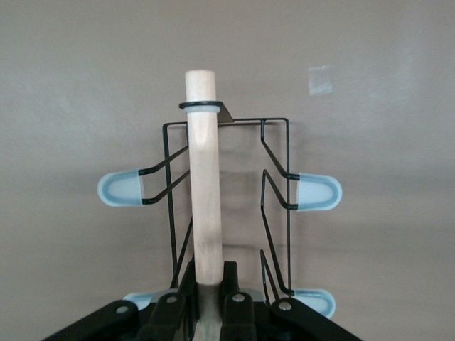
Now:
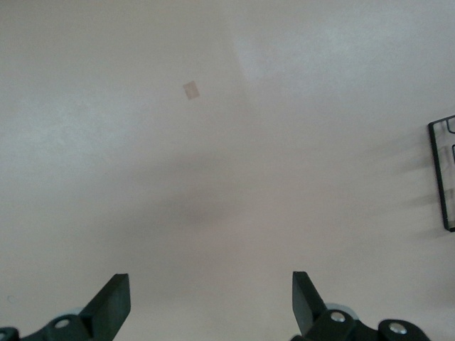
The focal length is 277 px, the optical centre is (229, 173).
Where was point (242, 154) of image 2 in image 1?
[370, 211]
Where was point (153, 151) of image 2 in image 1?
[220, 164]
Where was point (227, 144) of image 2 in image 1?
[351, 187]
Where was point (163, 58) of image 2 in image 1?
[290, 15]
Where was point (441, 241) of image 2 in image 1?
out of view
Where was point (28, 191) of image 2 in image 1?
out of view
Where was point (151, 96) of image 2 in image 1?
[248, 72]
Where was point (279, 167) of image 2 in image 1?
[426, 249]
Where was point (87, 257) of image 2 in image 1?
[39, 310]
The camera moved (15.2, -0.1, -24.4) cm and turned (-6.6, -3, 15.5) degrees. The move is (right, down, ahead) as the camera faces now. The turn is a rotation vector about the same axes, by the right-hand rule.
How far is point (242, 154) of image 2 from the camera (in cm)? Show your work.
In image 1: (370, 211)
Lens distortion: small
Corrected for the turn = (370, 211) rotated by (6.6, 3, -15.5) degrees = (389, 138)
Shift in x = 389 − 242 = 147 px
Pixels from centre = 389 − 229 = 160 px
Depth = (focal length × move right − pixels from centre × move ahead) ÷ shift = (277 × 15.2 − 160 × (-24.4)) ÷ 147 = (4210.4 − (-3904)) ÷ 147 = 8114.4 ÷ 147 = 55.2 cm
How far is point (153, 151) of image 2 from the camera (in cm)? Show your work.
In image 1: (220, 164)
Lens distortion: small
Corrected for the turn = (220, 164) rotated by (6.6, 3, -15.5) degrees = (228, 133)
Shift in x = 228 − 153 = 75 px
Pixels from centre = 228 − 229 = -1 px
Depth = (focal length × move right − pixels from centre × move ahead) ÷ shift = (277 × 15.2 − (-1) × (-24.4)) ÷ 75 = (4210.4 − 24.4) ÷ 75 = 4186 ÷ 75 = 55.8 cm
